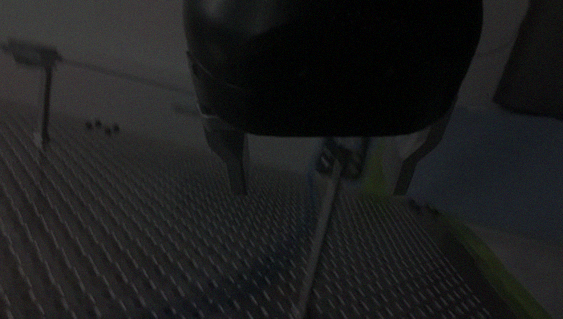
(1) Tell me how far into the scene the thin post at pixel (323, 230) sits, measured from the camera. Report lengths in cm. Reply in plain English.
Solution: The estimated depth of the thin post at pixel (323, 230) from the camera is 27.7 cm.
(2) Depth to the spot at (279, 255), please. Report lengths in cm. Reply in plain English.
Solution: The range from the camera to the spot at (279, 255) is 37.3 cm.
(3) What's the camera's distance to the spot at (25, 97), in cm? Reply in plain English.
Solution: The range from the camera to the spot at (25, 97) is 110.8 cm.
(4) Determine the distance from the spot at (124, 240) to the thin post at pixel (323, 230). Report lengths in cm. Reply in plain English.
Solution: Measured in 3D, the distance from the spot at (124, 240) to the thin post at pixel (323, 230) is 16.9 cm.
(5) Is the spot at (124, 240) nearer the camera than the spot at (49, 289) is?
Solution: no
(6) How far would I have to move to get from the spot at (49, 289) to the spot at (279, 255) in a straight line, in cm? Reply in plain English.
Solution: The Euclidean distance from the spot at (49, 289) to the spot at (279, 255) measures 18.6 cm.
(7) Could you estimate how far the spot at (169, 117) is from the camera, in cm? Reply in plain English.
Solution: Measured from the camera, the spot at (169, 117) is 111.6 cm away.
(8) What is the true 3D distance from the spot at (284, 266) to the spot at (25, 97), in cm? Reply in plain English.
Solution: The Euclidean distance from the spot at (284, 266) to the spot at (25, 97) measures 107.4 cm.
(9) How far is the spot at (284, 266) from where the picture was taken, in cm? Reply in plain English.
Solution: The distance from the camera to the spot at (284, 266) is 35.6 cm.
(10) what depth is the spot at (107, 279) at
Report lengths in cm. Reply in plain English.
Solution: The range from the camera to the spot at (107, 279) is 27.7 cm.
